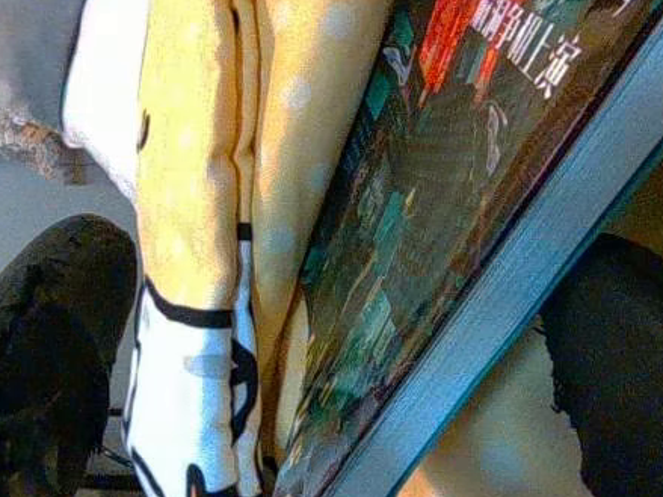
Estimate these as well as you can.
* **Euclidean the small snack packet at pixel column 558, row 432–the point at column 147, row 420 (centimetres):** not in this picture
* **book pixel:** column 485, row 159
